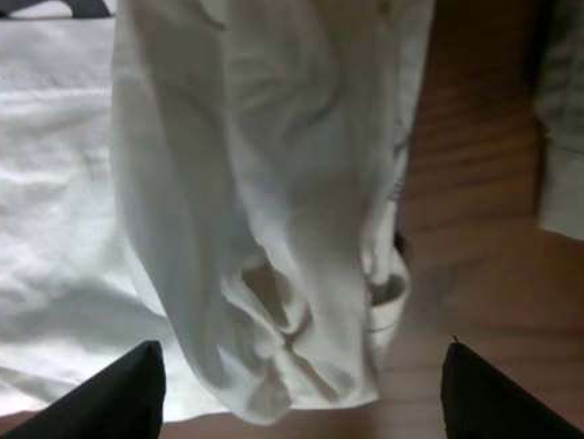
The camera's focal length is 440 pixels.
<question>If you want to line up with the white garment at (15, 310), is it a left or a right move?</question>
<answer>left</answer>
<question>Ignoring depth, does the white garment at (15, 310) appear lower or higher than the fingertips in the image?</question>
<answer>higher</answer>
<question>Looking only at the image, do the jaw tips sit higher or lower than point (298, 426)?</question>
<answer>higher</answer>
